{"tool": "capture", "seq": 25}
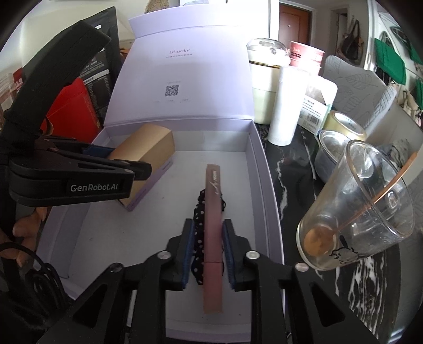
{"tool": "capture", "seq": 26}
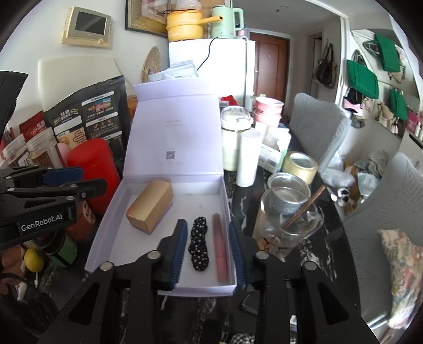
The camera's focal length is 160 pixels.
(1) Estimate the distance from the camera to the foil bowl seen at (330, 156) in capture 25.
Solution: Roughly 158 mm
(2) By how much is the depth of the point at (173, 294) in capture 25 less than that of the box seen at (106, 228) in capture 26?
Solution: 125 mm
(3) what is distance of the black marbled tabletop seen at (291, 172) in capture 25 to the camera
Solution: Roughly 212 mm
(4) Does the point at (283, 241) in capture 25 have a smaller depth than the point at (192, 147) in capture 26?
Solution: Yep
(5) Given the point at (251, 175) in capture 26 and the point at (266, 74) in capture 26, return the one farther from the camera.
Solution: The point at (266, 74) in capture 26
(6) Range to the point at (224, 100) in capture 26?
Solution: Roughly 732 mm
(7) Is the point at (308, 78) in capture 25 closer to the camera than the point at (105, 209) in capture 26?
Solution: Yep
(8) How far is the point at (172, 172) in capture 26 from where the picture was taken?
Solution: Roughly 331 mm
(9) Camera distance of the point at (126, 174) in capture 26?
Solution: Roughly 331 mm
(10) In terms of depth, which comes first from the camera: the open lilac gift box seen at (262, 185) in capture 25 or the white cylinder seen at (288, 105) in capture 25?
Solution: The open lilac gift box
